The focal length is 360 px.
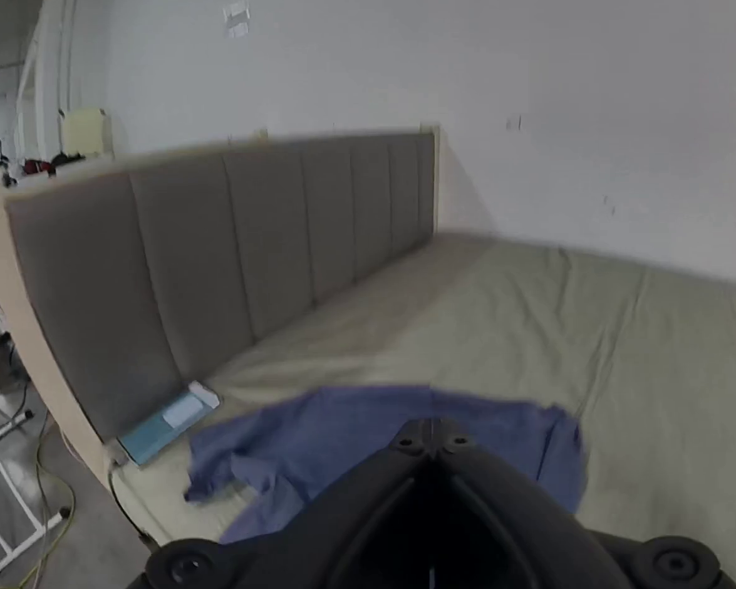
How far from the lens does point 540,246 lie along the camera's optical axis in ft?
3.382

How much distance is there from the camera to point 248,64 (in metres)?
1.474

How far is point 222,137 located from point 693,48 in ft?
6.945

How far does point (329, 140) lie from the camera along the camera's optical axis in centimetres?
68.7

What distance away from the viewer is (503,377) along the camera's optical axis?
504 mm

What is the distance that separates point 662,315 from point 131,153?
11.947ft

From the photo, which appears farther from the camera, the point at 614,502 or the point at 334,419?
the point at 334,419

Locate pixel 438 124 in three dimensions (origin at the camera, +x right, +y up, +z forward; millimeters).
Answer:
(226, 584, 1112)

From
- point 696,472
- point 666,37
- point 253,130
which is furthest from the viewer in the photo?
point 253,130

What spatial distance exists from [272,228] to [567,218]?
0.891 metres

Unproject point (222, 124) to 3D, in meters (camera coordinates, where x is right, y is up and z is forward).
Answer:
(-0.830, 0.907, 1.731)

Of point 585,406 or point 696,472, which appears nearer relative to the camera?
point 696,472

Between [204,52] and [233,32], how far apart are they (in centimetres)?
30.1

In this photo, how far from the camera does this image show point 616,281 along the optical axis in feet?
2.515

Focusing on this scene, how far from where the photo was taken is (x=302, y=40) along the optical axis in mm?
1262

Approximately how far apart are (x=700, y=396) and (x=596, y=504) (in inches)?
11.65

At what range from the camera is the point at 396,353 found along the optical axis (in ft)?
1.934

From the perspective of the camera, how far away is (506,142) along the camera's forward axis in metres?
1.009

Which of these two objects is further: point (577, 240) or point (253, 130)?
point (253, 130)

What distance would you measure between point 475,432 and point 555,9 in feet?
3.801

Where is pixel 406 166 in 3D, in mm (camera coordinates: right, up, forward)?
(100, 357, 948)

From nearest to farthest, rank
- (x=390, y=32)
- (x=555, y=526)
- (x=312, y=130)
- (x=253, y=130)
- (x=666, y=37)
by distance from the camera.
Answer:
(x=555, y=526)
(x=666, y=37)
(x=390, y=32)
(x=312, y=130)
(x=253, y=130)

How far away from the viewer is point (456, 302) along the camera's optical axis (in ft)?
2.402
